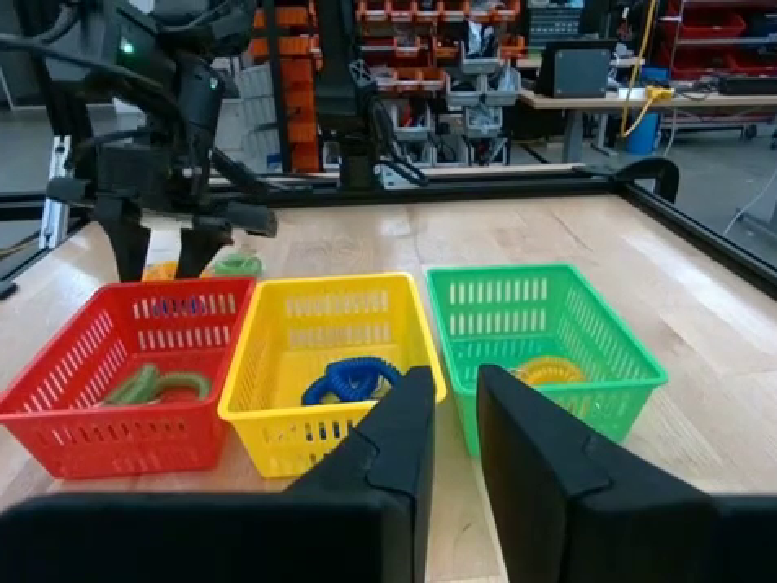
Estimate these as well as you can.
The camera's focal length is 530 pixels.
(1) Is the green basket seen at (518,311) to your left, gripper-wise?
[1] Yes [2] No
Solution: [2]
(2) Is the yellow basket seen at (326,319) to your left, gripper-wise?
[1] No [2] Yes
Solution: [2]
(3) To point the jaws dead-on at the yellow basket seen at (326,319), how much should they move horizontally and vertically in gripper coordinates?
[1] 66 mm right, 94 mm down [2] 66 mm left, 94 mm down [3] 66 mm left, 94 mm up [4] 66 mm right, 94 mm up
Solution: [2]
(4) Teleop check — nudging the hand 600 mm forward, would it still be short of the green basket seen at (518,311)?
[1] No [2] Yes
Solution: [1]
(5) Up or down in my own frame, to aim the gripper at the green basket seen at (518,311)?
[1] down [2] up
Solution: [1]
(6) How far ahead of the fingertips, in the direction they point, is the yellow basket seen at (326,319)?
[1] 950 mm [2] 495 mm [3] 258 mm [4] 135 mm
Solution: [3]
